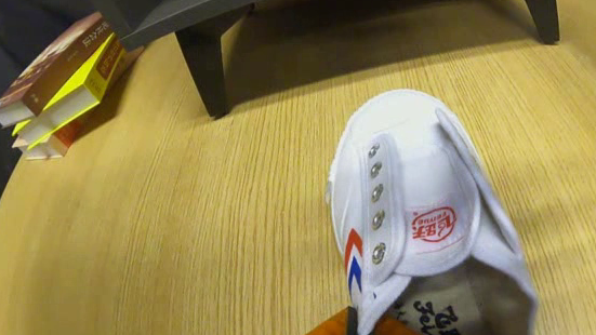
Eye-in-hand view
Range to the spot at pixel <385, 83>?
Approx. 28.0 centimeters

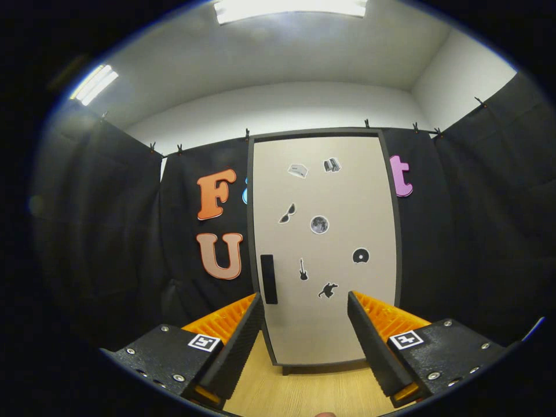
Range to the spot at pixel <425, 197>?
Approx. 90.2 centimeters

